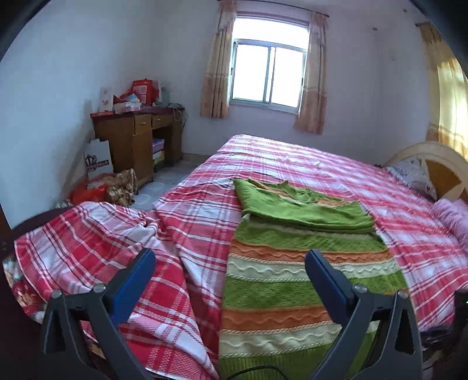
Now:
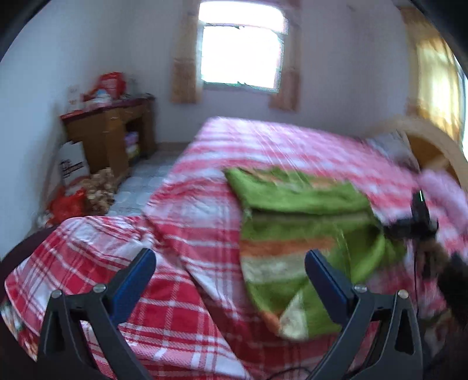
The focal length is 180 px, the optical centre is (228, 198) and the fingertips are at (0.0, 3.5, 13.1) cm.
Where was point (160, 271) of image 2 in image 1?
[156, 252]
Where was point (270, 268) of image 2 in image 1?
[255, 268]
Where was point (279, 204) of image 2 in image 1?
[279, 213]
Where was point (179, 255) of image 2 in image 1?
[175, 244]
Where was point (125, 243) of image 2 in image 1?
[132, 227]
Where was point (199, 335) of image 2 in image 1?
[173, 310]
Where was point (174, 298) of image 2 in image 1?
[160, 275]
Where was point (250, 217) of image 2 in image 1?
[247, 220]
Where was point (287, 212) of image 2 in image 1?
[284, 221]
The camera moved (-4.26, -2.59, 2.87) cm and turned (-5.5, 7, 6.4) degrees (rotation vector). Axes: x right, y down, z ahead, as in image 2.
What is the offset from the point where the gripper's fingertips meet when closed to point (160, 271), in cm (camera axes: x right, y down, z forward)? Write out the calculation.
Same point in image 1: (156, 252)
Lens distortion: large, but it has little effect on this depth
With the camera's turn undone = (156, 252) rotated by (5.5, -7, -6.4) degrees = (137, 245)
Shift in y = 245 - 271 = -26 px
Pixels from centre = 245 - 198 = 47 px
Depth = (focal length * move down - pixels from centre * move ahead) / shift = (180 * (-2.59) - 47 * 2.87) / (-26) = (-466.2 - 134.89) / (-26) = -601.09 / (-26) = 23.1 cm
Right of the camera ~ -9.8 cm
Down from the camera ~ 10.5 cm
Offset = (right, down, depth) - fingertips = (-9.8, 10.5, 23.1) - (0.0, 3.5, 13.1) = (-9.8, 7.0, 10.0) cm
Would closing now pinch that exact spot? no
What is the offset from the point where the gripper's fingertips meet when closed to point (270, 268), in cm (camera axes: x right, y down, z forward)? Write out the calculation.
Same point in image 1: (255, 268)
Lens distortion: small
With the camera's turn undone = (255, 268) rotated by (5.5, -7, -6.4) degrees = (239, 246)
Shift in x = 239 - 270 = -31 px
Pixels from centre = 239 - 228 = 11 px
Depth = (focal length * move right - pixels from centre * move ahead) / shift = (180 * (-4.26) - 11 * 2.87) / (-31) = (-766.8 - 31.57) / (-31) = -798.37 / (-31) = 25.8 cm
Right of the camera ~ 6.4 cm
Down from the camera ~ 10.8 cm
Offset = (right, down, depth) - fingertips = (6.4, 10.8, 25.8) - (0.0, 3.5, 13.1) = (6.4, 7.3, 12.7) cm
Would closing now pinch that exact spot? no
